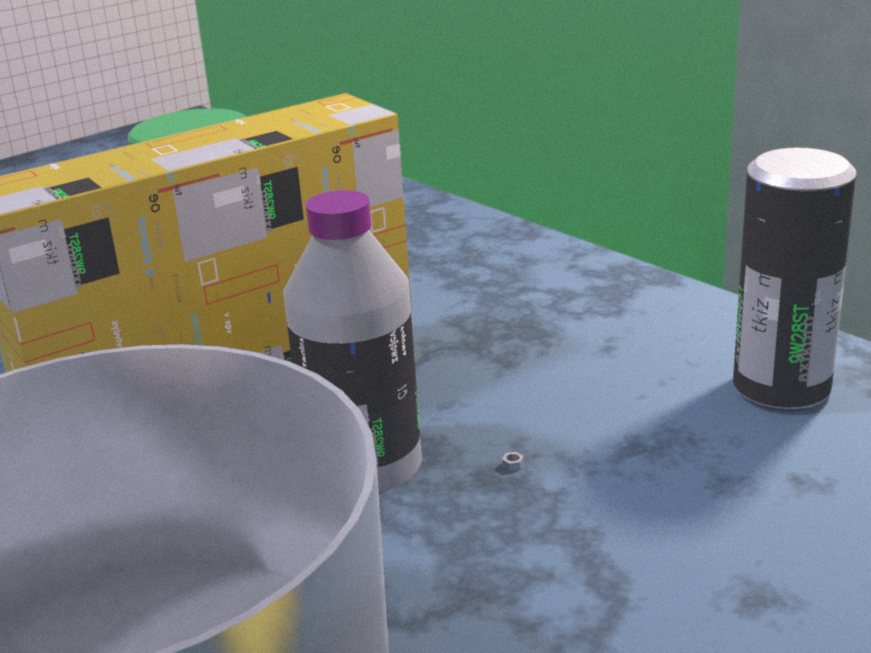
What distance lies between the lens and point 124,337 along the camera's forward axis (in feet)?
1.951

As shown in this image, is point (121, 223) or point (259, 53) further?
point (259, 53)

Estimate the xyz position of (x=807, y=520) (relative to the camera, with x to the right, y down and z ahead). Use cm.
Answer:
(17.5, 9.1, 55.4)

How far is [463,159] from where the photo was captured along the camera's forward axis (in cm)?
306.0

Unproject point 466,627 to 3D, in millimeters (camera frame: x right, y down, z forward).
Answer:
(13, 128, 503)

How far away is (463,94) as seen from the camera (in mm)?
3579

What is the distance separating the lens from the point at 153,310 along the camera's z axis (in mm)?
599

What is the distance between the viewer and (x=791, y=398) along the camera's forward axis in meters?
0.631

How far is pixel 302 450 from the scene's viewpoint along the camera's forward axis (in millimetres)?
492

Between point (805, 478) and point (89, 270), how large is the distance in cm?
36.6

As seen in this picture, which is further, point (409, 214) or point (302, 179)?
point (409, 214)

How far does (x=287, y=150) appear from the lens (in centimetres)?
61.0

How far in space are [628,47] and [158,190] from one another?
358.7 centimetres

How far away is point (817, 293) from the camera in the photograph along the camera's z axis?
1.977ft

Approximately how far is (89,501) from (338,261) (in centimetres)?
15.5

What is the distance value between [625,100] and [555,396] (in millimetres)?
2893
